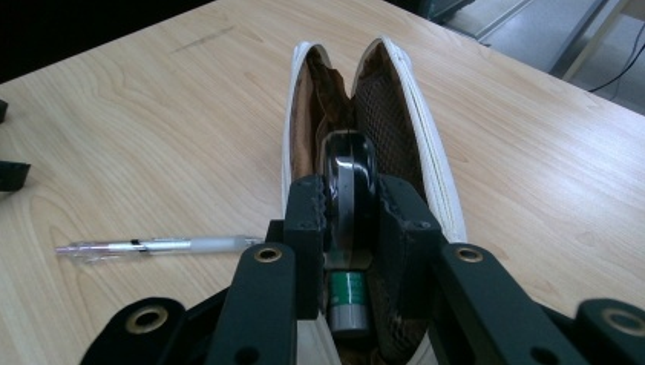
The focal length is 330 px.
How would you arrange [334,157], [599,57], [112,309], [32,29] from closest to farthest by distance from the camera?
[334,157] < [112,309] < [32,29] < [599,57]

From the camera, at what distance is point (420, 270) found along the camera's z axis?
0.08m

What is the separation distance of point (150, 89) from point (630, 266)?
445 millimetres

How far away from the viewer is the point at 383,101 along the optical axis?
0.687ft

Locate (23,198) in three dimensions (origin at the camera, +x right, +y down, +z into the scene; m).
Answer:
(-0.240, 0.013, 0.264)

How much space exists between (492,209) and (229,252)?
208 millimetres

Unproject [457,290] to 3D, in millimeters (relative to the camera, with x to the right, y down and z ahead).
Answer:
(25, 20, 63)

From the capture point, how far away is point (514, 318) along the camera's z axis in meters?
0.05

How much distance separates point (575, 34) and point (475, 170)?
1.47 meters

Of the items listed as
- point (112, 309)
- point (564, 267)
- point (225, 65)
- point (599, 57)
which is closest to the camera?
point (112, 309)

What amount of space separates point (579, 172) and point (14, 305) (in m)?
0.45

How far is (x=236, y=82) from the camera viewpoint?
35.6 centimetres

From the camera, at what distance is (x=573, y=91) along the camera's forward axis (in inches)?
14.21

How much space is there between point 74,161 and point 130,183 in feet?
0.20

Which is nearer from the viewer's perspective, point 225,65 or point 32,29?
point 225,65

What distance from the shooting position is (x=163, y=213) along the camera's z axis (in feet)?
0.85

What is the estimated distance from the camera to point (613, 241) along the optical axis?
0.831 ft

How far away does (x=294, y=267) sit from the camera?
6.7cm

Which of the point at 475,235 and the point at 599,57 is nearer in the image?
the point at 475,235

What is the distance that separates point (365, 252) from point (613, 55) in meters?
1.97

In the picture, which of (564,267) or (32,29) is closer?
(564,267)

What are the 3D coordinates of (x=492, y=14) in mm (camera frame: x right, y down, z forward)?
(898, -886, 1748)

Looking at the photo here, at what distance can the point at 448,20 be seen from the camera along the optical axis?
65.31 inches
